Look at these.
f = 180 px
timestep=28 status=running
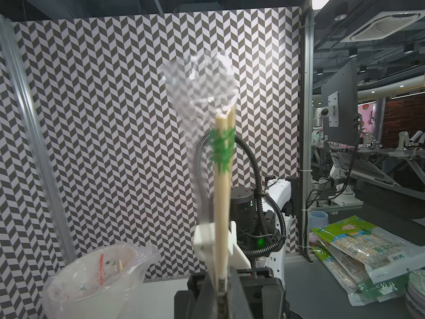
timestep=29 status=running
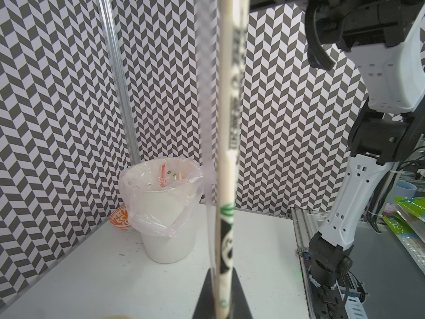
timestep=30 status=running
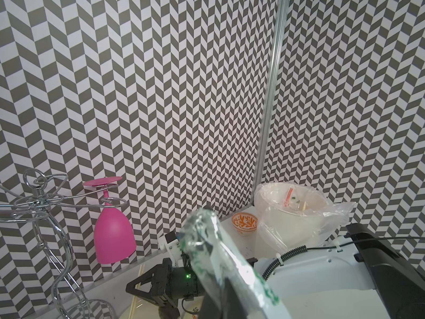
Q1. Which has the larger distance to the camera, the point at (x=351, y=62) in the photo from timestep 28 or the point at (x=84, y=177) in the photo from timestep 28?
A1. The point at (x=84, y=177) in the photo from timestep 28.

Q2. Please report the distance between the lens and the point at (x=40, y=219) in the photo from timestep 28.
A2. 604mm.

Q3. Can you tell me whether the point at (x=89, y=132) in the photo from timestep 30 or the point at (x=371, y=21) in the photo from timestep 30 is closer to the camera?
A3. The point at (x=89, y=132) in the photo from timestep 30.

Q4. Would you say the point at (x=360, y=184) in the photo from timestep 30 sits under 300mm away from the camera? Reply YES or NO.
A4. NO.

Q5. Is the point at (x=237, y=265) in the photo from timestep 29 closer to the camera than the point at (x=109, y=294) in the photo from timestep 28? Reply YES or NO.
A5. NO.

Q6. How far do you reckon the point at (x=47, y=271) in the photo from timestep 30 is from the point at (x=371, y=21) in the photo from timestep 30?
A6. 1080mm.

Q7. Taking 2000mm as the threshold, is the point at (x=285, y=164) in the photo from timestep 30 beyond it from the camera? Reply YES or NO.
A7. NO.

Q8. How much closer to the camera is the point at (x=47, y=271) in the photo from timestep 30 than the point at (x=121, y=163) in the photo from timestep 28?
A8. 237mm.

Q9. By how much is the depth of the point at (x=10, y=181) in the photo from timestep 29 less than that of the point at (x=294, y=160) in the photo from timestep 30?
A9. 344mm.

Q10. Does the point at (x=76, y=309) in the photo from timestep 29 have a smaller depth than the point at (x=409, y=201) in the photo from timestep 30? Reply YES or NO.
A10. YES.

